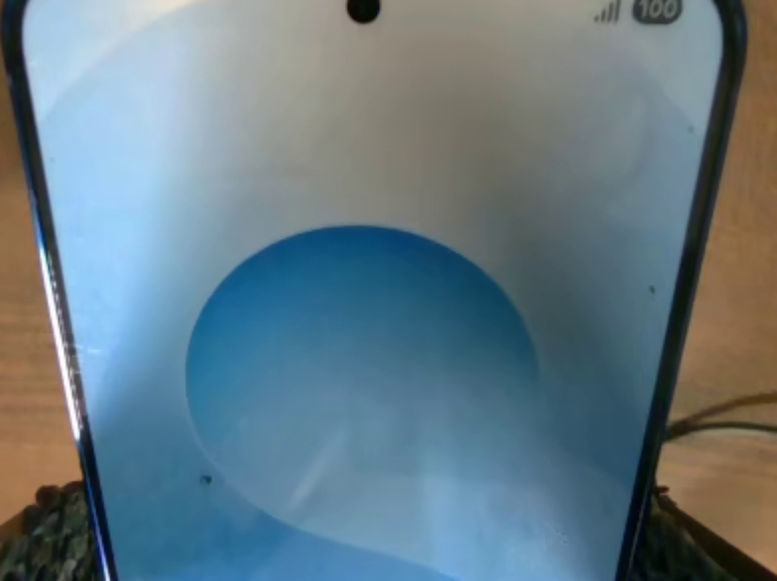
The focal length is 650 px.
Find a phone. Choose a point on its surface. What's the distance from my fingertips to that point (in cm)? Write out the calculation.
Where the fingertips would meet: at (370, 524), depth ≈ 9.5 cm
Phone: at (372, 144), depth ≈ 7.1 cm
Ahead = object depth − fingertip depth = 7.1 − 9.5 = -2.4 cm
Right of the fingertips ≈ 0.0 cm
Down from the fingertips ≈ -5.0 cm
Total distance = √(ahead² + right² + down²) = √((-2.4)² + 0.0² + (-5.0)²) = 5.5 cm
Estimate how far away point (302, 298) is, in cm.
7.8
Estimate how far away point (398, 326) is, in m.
0.079
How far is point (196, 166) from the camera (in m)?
0.072
